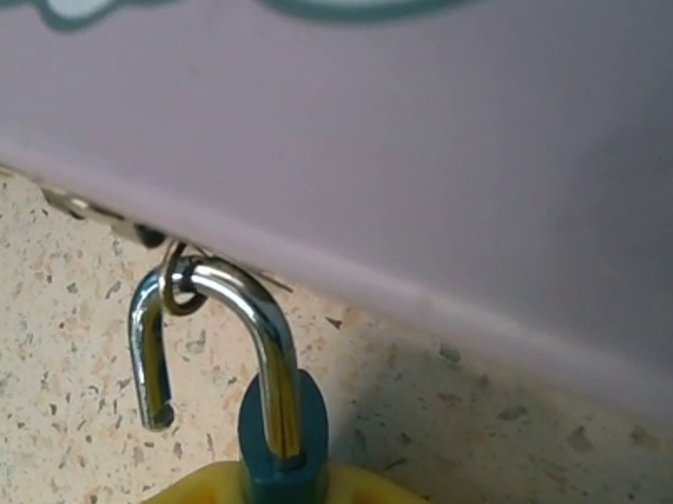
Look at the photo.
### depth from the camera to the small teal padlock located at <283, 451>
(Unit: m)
0.075 metres

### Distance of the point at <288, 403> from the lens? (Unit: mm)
75 millimetres

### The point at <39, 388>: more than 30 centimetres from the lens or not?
nope

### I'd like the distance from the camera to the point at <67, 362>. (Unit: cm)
13.7 centimetres

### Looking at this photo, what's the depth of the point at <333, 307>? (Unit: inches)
4.3 inches

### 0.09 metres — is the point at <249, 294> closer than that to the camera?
yep

